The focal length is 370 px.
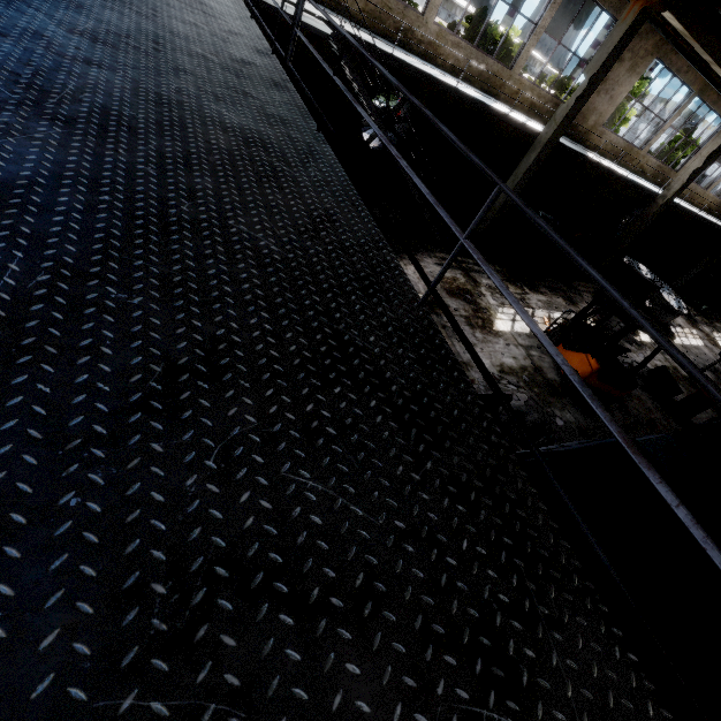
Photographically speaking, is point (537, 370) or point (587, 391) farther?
point (537, 370)

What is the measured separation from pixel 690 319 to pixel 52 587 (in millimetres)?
28109

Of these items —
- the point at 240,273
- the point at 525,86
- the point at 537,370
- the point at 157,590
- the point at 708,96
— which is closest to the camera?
the point at 157,590

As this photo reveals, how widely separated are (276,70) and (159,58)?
4.92 feet

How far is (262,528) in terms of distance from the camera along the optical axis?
0.92 metres

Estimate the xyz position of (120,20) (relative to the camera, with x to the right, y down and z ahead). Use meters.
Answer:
(-1.91, -2.70, 2.92)

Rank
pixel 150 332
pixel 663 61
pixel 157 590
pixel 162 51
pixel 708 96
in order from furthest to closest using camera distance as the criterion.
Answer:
pixel 708 96 > pixel 663 61 > pixel 162 51 > pixel 150 332 > pixel 157 590

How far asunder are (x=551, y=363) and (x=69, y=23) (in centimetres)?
1155

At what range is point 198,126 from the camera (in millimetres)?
2257

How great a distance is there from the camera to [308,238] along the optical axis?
1918 millimetres

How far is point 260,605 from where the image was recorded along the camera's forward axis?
2.69 ft

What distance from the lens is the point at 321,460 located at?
1115 millimetres

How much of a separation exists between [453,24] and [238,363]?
36546 mm

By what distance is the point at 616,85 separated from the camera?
1516 centimetres

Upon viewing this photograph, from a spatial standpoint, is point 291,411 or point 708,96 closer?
point 291,411

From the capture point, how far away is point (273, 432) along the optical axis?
1.11m

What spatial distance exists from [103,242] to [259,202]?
857 millimetres

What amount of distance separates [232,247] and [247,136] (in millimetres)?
1311

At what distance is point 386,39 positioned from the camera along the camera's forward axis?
1143cm

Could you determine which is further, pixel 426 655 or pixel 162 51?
pixel 162 51

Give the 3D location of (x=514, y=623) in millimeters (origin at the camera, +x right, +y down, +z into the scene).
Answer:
(428, 734, 1029)

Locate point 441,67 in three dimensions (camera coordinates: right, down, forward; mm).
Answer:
(2740, -9923, 12527)

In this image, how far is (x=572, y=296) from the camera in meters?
15.5
